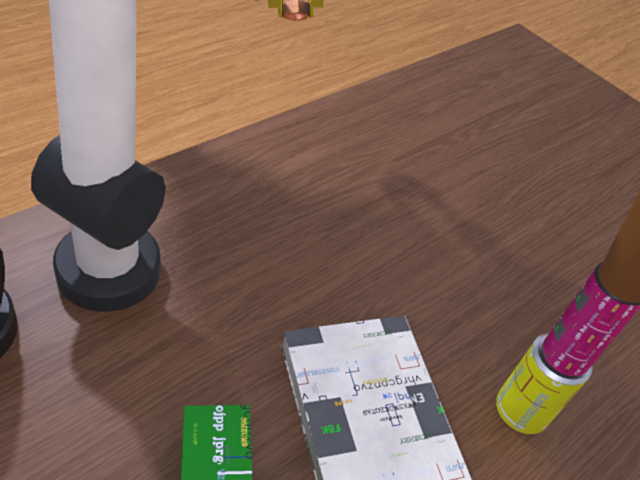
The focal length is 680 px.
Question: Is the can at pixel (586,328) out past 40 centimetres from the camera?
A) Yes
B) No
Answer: A

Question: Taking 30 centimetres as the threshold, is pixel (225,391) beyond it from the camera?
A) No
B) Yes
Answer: B

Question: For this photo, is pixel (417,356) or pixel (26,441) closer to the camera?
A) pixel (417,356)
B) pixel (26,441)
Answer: B

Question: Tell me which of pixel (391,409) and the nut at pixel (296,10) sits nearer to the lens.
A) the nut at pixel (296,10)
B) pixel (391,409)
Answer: B

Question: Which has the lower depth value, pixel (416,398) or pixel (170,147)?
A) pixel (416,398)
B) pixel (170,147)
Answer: A

